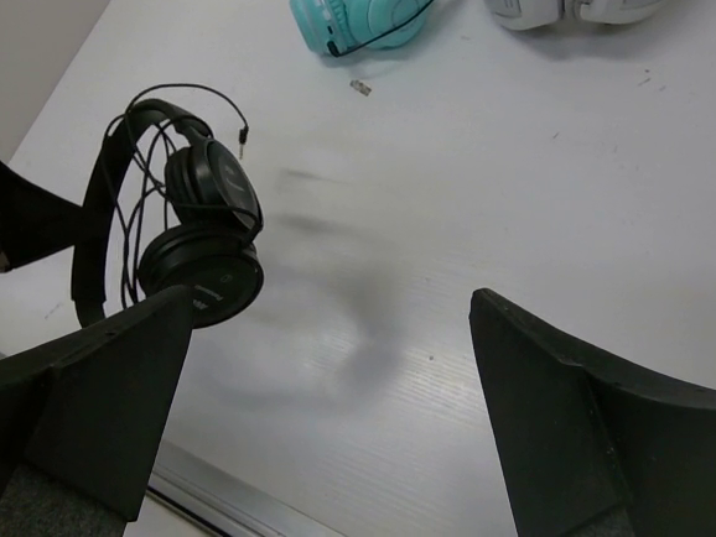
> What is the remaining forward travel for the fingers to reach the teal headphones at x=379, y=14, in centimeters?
About 37.6 cm.
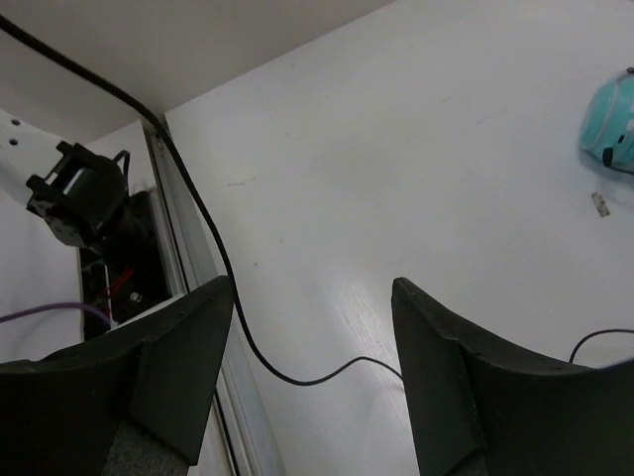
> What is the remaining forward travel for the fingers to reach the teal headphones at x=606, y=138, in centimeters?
About 23.3 cm.
